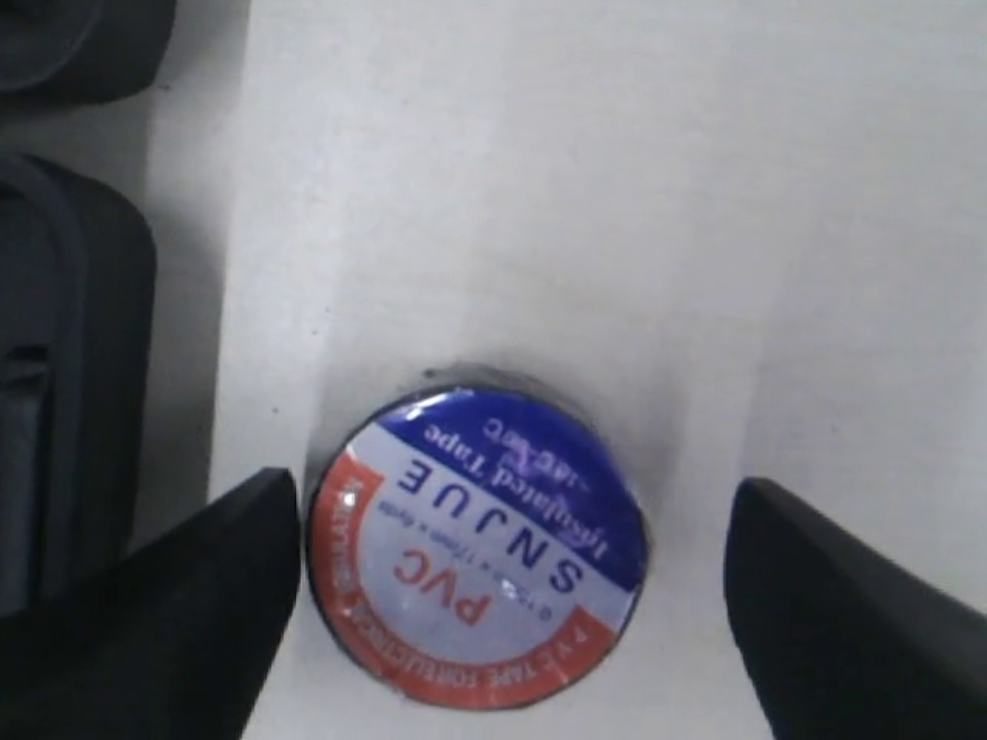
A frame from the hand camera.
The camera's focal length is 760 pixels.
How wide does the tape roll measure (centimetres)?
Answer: 5
